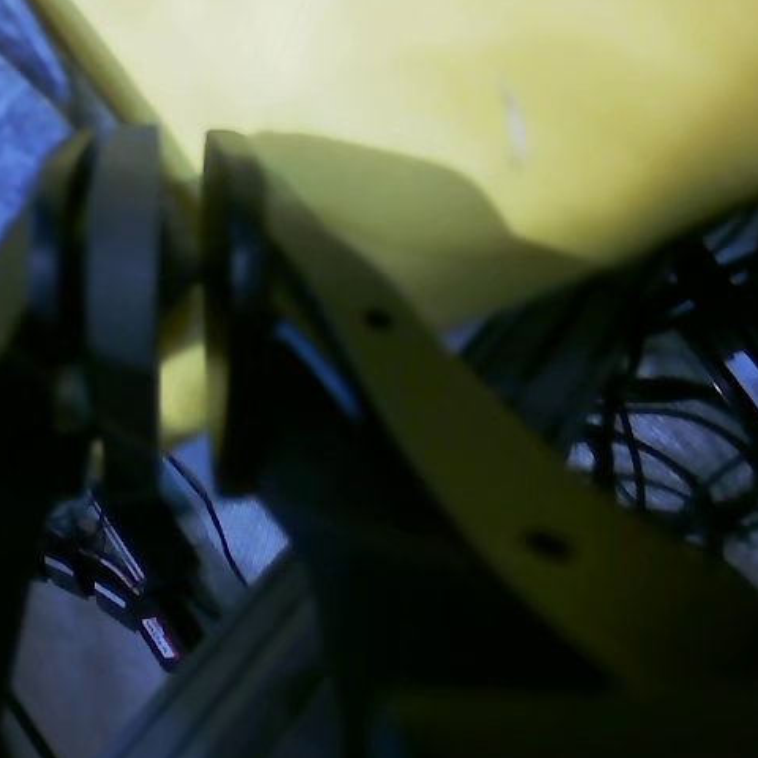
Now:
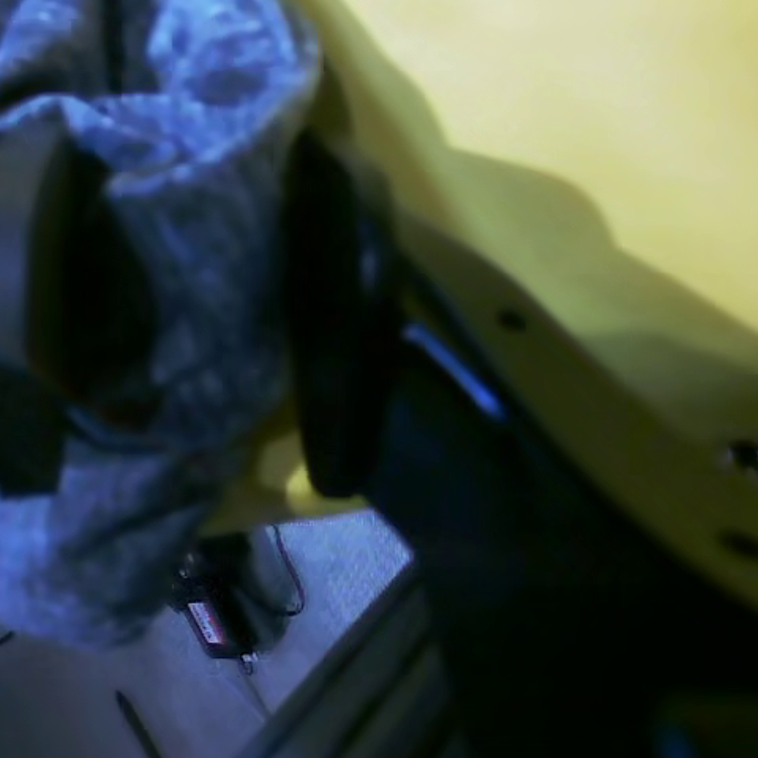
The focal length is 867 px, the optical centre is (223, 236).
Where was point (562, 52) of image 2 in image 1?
[232, 29]
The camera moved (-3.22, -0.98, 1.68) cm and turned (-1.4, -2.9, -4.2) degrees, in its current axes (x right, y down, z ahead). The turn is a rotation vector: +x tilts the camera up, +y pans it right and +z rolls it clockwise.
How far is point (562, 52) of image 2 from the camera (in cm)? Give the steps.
Same point in image 1: (232, 29)
Lens distortion: small
Corrected for the turn = (232, 29) rotated by (1.4, 2.9, 4.2) degrees = (292, 9)
Disparity in x = 292 - 562 = -270 px
Pixels from centre = 292 - 223 = 69 px
Depth = (focal length * move right - pixels from centre * move ahead) / disparity = (867 * (-3.22) - 69 * 1.68) / (-270) = (-2791.74 - 115.92) / (-270) = -2907.66 / (-270) = 10.8 cm
